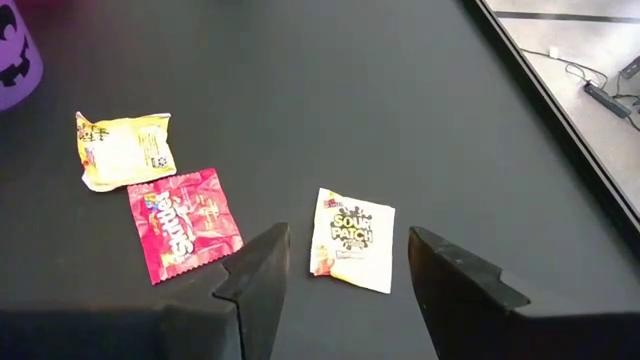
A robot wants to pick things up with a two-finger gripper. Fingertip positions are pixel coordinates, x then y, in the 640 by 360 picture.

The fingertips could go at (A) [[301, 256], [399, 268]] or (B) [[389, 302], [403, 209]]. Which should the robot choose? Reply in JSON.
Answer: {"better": "A", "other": "slips"}

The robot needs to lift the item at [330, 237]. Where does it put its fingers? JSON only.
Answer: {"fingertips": [[352, 293], [356, 197]]}

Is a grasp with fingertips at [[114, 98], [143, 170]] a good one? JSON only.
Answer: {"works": false, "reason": "slips"}

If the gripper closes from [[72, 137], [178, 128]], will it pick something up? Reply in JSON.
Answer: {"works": true}

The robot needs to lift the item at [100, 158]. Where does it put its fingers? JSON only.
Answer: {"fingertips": [[70, 149], [177, 133]]}

